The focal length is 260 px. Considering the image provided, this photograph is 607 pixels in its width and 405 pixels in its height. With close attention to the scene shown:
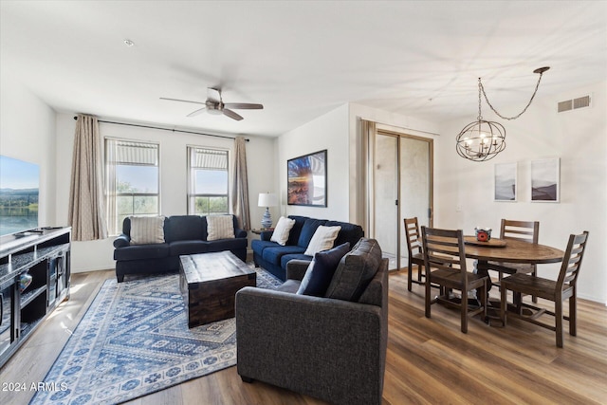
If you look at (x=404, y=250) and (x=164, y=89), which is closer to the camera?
(x=164, y=89)

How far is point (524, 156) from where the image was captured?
375 cm

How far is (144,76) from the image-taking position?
2900 mm

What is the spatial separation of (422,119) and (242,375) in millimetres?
4640

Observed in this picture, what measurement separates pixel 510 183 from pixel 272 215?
14.3ft

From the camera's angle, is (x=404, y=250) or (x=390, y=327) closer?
(x=390, y=327)

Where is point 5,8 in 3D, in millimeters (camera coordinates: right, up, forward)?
(-2146, 1399, 1853)

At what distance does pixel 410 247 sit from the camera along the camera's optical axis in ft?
11.2

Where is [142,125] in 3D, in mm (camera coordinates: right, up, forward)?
(-2964, 1416, 4746)

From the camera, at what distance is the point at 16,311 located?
2.06 m

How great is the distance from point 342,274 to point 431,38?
2154 millimetres

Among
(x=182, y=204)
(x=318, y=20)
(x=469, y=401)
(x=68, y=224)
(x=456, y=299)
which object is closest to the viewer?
(x=469, y=401)

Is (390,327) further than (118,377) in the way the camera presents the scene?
Yes

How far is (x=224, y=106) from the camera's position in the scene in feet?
10.5

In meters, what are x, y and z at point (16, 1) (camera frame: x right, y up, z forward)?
(-2.00, 1.40, 1.79)

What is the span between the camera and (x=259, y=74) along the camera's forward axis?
2871mm

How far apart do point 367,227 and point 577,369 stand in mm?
2382

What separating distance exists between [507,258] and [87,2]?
12.5 feet

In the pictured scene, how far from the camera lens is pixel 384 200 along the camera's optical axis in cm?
468

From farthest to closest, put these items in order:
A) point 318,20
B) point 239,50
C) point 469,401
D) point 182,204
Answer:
1. point 182,204
2. point 239,50
3. point 318,20
4. point 469,401

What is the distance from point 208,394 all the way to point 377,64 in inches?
125

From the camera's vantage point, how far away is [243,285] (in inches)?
106

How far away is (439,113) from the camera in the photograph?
427 cm
